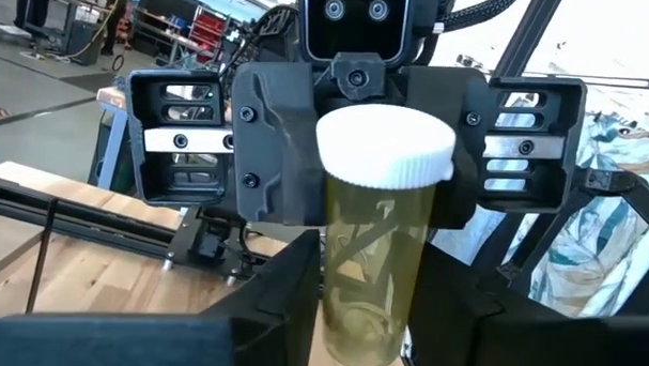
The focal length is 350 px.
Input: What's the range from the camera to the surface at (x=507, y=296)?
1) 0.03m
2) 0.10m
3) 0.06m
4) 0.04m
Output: 3)
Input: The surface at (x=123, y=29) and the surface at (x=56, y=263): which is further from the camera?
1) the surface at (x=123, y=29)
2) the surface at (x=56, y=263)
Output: 1)
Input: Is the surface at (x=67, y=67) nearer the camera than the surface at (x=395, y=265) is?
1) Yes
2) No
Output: 2)
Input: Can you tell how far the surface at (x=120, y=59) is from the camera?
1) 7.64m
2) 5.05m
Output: 2)
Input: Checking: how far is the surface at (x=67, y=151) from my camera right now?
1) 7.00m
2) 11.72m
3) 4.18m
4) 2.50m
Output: 4)
